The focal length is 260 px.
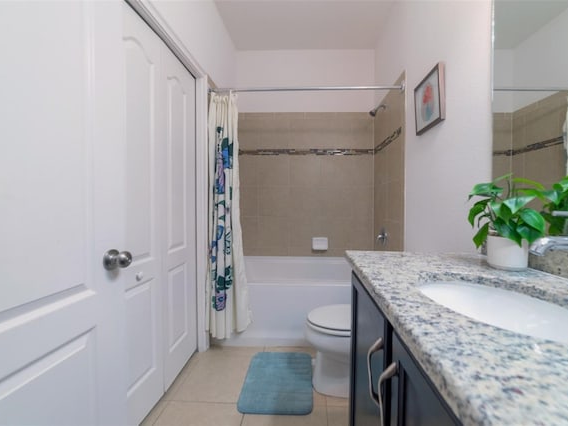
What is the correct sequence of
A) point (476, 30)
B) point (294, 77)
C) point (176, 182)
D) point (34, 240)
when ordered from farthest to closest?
point (294, 77) → point (176, 182) → point (476, 30) → point (34, 240)

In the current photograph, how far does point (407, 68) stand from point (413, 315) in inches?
70.6

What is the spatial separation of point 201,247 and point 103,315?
104cm

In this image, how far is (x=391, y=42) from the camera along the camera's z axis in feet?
6.72

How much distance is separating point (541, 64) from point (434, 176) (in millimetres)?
638

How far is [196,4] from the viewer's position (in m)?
1.72

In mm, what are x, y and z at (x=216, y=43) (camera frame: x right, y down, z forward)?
(-532, -1353, 2135)

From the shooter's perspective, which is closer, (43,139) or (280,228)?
(43,139)

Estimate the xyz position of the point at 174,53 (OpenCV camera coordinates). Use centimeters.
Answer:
(-63, -93, 157)

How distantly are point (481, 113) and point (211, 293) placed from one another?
1.86 metres

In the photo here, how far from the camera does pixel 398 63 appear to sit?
190cm

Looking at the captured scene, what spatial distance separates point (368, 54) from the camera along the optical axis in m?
2.61

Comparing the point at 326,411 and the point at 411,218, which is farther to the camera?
the point at 411,218

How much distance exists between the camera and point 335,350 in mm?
1425

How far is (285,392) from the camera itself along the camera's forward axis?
4.97 feet

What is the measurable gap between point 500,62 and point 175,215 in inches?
66.0

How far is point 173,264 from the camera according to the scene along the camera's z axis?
159 cm

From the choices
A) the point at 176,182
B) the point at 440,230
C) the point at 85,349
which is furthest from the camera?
the point at 176,182

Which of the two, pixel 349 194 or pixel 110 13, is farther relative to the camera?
pixel 349 194

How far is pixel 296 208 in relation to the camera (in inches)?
109

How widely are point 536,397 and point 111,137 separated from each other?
1120 mm

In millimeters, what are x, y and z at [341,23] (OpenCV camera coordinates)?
(496, -1613, 2230)

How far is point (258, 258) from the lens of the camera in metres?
2.77
